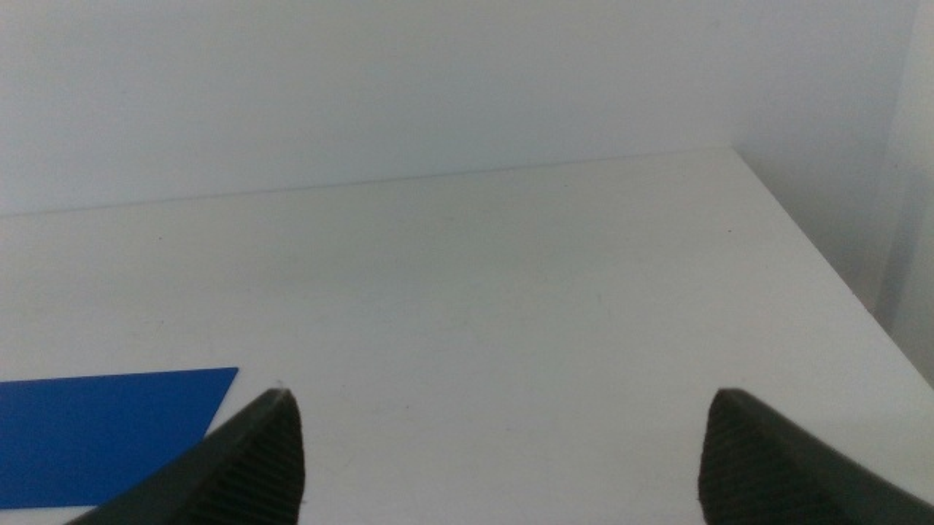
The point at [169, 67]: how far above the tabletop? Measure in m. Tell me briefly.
Its height is 0.13 m.
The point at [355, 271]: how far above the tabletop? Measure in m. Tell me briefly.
Its height is 0.00 m.
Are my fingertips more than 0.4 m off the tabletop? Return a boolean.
false
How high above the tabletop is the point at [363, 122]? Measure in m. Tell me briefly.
Its height is 0.06 m.
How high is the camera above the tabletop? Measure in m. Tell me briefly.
The camera is at 0.25 m.
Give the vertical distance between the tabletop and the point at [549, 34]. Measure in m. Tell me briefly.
It's 0.12 m up.
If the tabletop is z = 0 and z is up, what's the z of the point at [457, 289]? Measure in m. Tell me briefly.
Its height is 0.00 m.
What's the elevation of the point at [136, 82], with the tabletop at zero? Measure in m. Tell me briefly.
Its height is 0.12 m.
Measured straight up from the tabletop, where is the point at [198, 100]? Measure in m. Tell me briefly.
It's 0.10 m up.
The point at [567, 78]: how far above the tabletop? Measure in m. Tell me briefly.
Its height is 0.08 m.
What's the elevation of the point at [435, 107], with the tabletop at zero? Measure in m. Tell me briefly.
It's 0.07 m up.
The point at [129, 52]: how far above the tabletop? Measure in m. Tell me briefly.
It's 0.15 m up.
